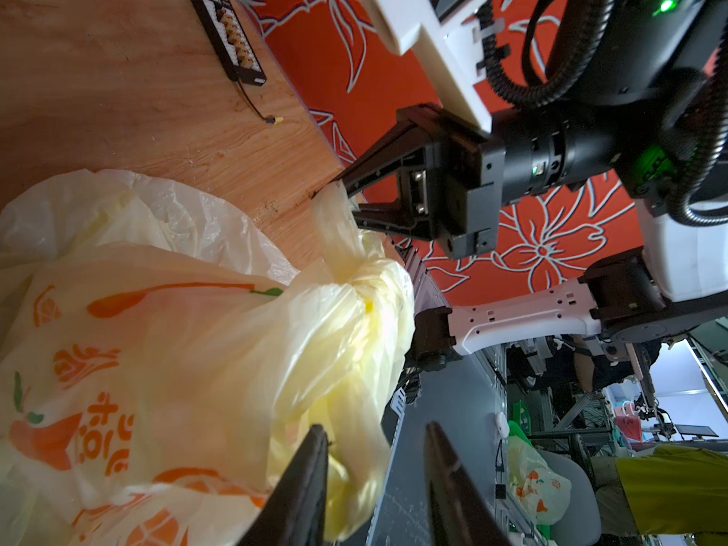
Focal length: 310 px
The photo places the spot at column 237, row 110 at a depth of 48.4 cm.
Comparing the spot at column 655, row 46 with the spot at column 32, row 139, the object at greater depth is the spot at column 32, row 139.
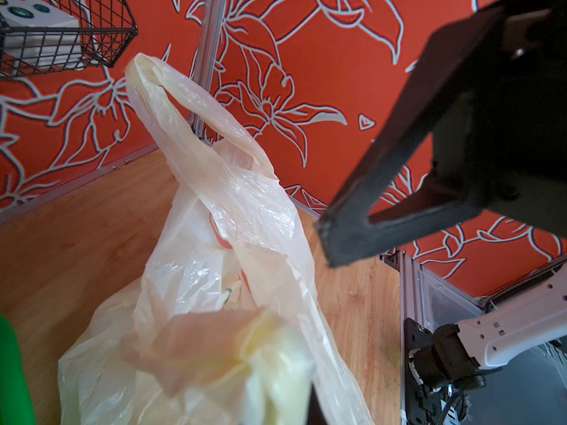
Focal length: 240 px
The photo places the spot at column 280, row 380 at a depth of 7.4 cm.
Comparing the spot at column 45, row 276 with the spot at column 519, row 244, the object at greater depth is the spot at column 519, row 244.
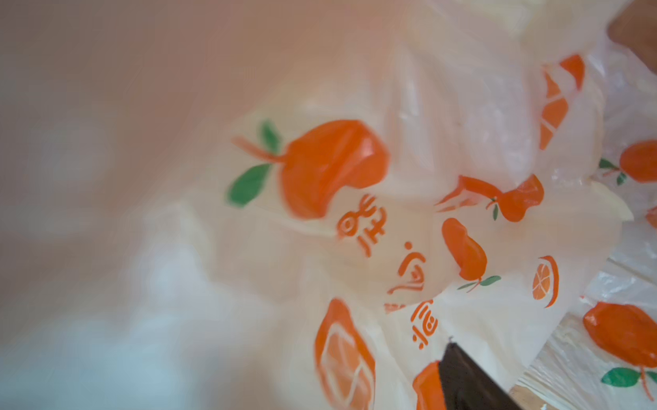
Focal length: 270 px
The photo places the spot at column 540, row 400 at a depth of 24.5 cm.
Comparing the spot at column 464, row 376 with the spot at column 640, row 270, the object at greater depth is the spot at column 640, row 270.
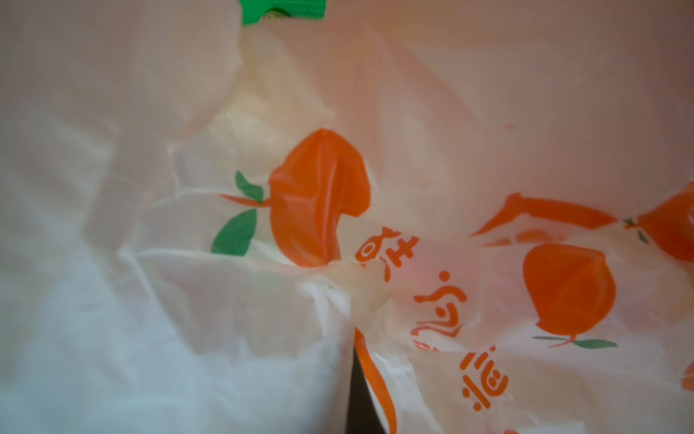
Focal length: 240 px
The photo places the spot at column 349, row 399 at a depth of 6.5 cm.
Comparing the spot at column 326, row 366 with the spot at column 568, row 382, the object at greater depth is the spot at column 568, row 382.
